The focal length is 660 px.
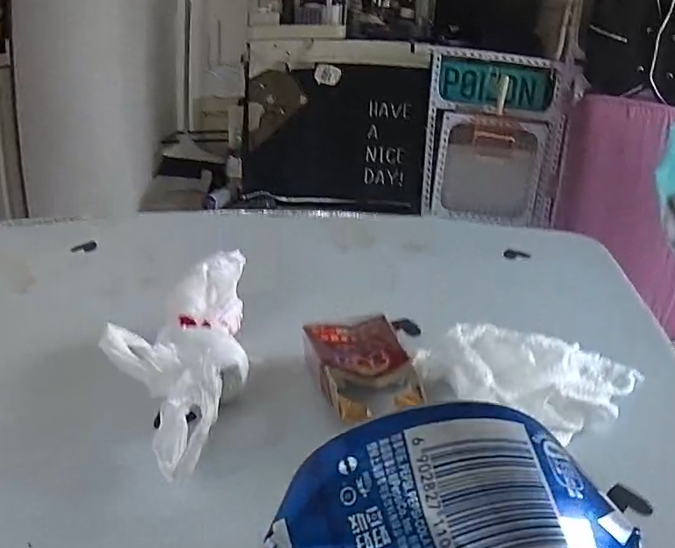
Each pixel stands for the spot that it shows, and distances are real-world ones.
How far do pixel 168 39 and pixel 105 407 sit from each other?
2.26 m

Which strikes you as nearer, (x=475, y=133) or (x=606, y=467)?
(x=606, y=467)

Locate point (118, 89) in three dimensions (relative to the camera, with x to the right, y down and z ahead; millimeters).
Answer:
(-742, -655, 2083)

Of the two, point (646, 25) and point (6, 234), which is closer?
point (6, 234)

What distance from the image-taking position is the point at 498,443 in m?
0.11

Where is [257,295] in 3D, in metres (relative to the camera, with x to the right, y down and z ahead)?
(-0.062, 0.015, 0.506)

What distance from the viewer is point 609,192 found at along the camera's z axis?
1.82 m

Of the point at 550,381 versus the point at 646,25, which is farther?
the point at 646,25

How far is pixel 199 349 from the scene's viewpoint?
0.35m

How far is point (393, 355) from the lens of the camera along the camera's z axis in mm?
372

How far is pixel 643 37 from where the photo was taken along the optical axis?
5.765 feet

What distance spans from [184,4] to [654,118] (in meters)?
1.70

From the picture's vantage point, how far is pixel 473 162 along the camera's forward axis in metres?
2.05

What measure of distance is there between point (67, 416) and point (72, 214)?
6.828 feet

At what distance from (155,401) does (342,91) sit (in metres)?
1.86

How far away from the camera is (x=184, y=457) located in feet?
0.99

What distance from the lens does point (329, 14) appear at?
80.74 inches

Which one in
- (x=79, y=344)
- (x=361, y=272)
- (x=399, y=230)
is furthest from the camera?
(x=399, y=230)

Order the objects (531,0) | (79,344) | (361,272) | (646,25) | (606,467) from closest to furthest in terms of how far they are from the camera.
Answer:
(606,467) → (79,344) → (361,272) → (646,25) → (531,0)

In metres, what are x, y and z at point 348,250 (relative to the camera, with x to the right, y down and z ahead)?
(0.009, -0.021, 0.589)

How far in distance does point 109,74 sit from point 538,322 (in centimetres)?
196.7

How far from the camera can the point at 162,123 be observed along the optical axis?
2.43 meters

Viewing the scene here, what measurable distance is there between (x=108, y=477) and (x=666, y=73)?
199.4 cm
